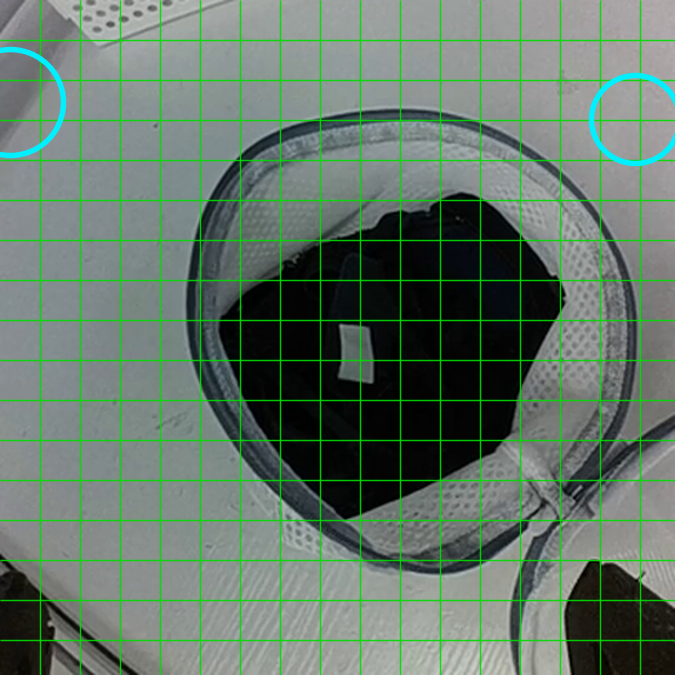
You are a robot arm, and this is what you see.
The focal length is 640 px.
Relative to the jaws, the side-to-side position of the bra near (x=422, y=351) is 4.7 cm right.
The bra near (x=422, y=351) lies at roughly 25.4 cm from the camera.
